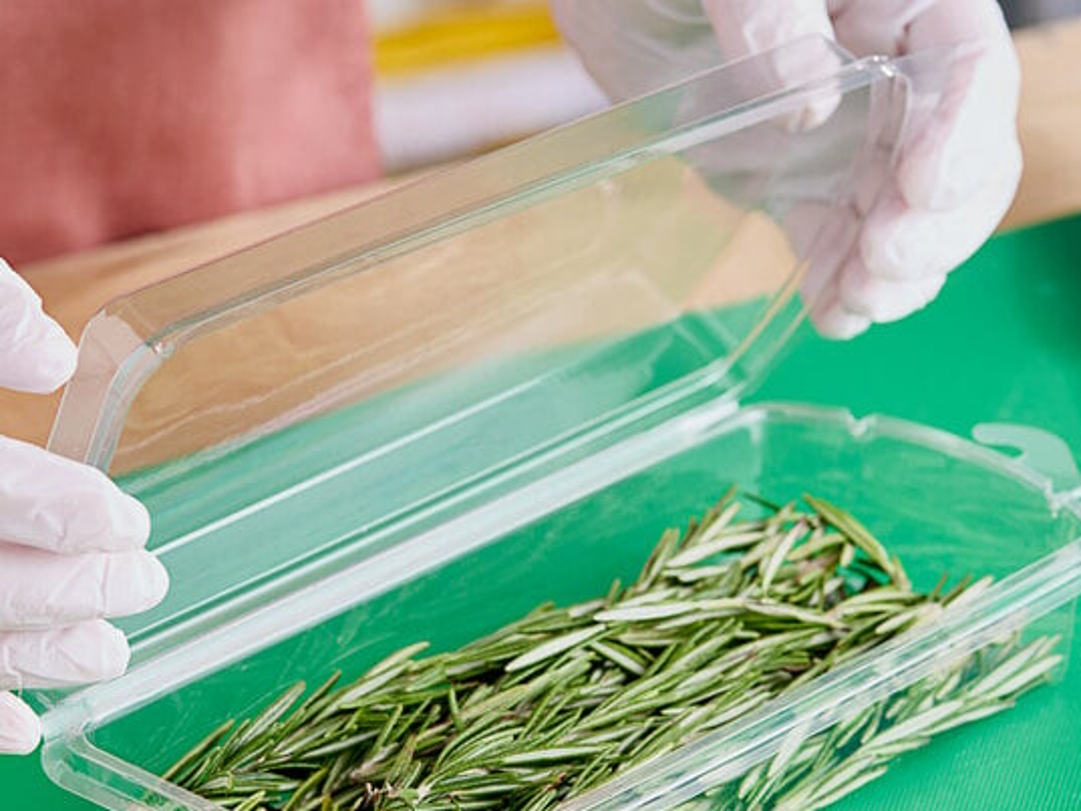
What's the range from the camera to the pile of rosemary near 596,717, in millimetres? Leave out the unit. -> 476
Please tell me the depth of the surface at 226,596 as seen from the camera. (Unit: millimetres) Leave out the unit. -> 512
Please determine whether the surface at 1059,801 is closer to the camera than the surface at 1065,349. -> yes
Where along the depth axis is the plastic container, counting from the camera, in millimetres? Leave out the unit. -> 550
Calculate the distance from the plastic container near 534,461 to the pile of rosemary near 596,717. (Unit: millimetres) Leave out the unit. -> 90
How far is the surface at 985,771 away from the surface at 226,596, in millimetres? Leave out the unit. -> 142
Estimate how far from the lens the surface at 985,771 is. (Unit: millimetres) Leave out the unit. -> 494
